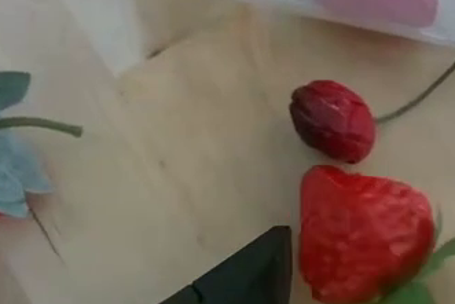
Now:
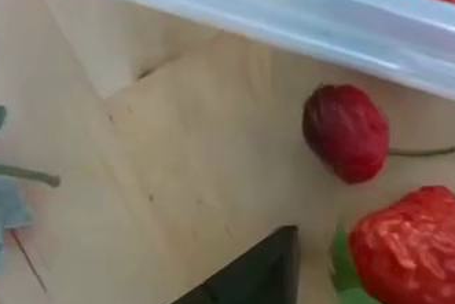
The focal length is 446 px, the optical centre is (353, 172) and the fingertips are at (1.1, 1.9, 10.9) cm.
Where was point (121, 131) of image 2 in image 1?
[133, 104]
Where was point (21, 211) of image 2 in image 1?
[38, 179]
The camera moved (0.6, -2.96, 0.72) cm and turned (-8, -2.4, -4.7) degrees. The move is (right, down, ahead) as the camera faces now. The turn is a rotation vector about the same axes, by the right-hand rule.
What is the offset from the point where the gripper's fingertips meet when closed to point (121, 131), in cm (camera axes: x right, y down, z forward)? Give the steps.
Match in image 1: (133, 104)
Lens distortion: small
Without the rotation = (133, 104) rotated by (8, 2.4, 4.7) degrees = (158, 23)
Parallax in y = 23 − 131 = -108 px
Pixels from centre = 23 − 172 = -149 px
Depth = (focal length × move down − pixels from centre × move ahead) ÷ parallax = (446 × (-2.96) − (-149) × 0.72) ÷ (-108) = (-1320.16 − (-107.28)) ÷ (-108) = -1212.88 ÷ (-108) = 11.2 cm
Right of the camera = (x − centre x) × depth ÷ focal length = (121 − 353) × 11.2 ÷ 446 = -5.8 cm
Down from the camera = (y − centre y) × depth ÷ focal length = (131 − 172) × 11.2 ÷ 446 = -1.0 cm
Offset = (right, down, depth) − fingertips = (-5.8, -1.0, 11.2) − (1.1, 1.9, 10.9) = (-6.9, -2.9, 0.3) cm
Between the fingers? no
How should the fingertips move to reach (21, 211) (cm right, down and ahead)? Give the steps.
Match in image 1: (38, 179)
Lens distortion: small
Without the rotation = (38, 179) rotated by (8, 2.4, 4.7) degrees = (65, 92)
Parallax in y = 92 − 211 = -119 px
Pixels from centre = 92 − 172 = -80 px
Depth = (focal length × move down − pixels from centre × move ahead) ÷ parallax = (446 × (-2.96) − (-80) × 0.72) ÷ (-119) = (-1320.16 − (-57.6)) ÷ (-119) = -1262.56 ÷ (-119) = 10.6 cm
Right of the camera = (x − centre x) × depth ÷ focal length = (21 − 353) × 10.6 ÷ 446 = -7.9 cm
Down from the camera = (y − centre y) × depth ÷ focal length = (211 − 172) × 10.6 ÷ 446 = 0.9 cm
Offset = (right, down, depth) − fingertips = (-7.9, 0.9, 10.6) − (1.1, 1.9, 10.9) = (-9.0, -1.0, -0.3) cm
Between the fingers? no
